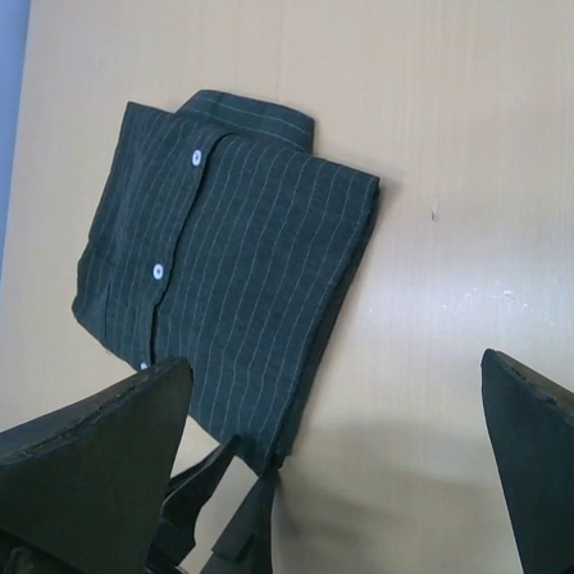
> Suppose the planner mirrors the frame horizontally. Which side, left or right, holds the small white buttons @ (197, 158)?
Right.
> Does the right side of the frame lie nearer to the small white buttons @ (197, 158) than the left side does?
No.
